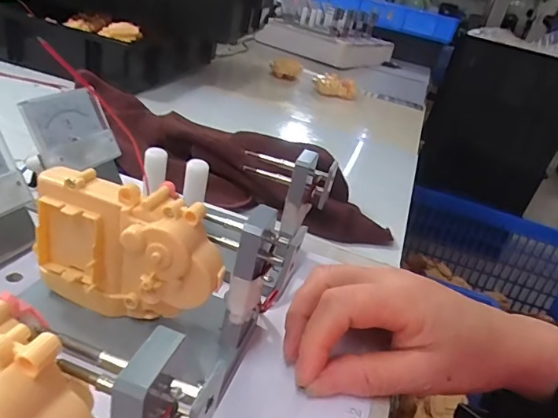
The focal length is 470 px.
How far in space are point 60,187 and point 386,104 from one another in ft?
3.56

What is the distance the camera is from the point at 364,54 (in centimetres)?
153.2

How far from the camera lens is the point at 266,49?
1452 millimetres

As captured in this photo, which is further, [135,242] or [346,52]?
[346,52]

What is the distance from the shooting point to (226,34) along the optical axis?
95.2 centimetres

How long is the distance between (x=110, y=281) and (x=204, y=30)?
793 millimetres

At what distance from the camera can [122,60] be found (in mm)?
789

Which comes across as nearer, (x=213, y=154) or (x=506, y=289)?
(x=213, y=154)

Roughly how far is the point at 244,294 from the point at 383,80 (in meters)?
1.35

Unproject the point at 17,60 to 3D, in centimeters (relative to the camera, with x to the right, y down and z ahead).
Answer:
(-45.7, -26.0, 81.8)

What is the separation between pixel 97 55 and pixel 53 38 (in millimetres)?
75

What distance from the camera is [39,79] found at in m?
0.80

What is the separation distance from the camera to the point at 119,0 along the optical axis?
2.883ft

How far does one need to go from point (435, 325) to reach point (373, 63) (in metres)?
1.47

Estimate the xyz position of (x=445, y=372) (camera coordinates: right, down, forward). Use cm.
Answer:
(8.6, 8.5, 24.3)

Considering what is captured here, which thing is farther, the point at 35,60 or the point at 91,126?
the point at 35,60

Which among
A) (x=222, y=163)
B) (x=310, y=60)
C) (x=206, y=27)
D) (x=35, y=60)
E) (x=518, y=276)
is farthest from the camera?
(x=518, y=276)

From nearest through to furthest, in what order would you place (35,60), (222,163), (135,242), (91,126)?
(135,242) < (91,126) < (222,163) < (35,60)

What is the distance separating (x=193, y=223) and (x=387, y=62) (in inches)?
64.62

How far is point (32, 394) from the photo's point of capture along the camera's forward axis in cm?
13.2

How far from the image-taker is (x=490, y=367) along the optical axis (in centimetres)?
24.8

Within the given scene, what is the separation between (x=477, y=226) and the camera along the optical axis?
5.506 feet

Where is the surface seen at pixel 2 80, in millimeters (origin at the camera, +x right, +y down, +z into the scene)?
(-445, -207, 753)
